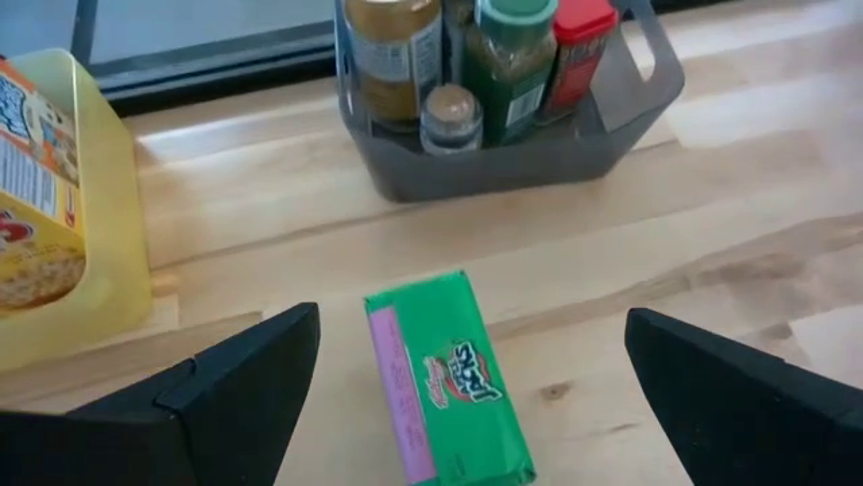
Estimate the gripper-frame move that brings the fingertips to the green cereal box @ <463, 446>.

Left by 0.002 meters, down by 0.047 meters and forward by 0.008 meters.

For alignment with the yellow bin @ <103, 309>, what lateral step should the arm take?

Left by 0.202 meters.

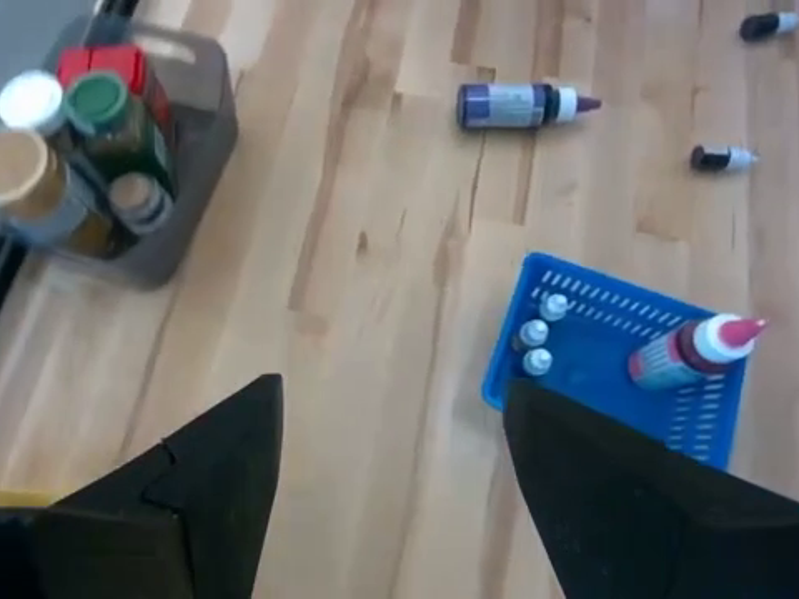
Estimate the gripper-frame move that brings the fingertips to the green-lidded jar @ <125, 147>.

Left by 0.169 meters, up by 0.031 meters and forward by 0.302 meters.

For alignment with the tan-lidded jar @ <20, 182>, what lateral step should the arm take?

Left by 0.220 meters.

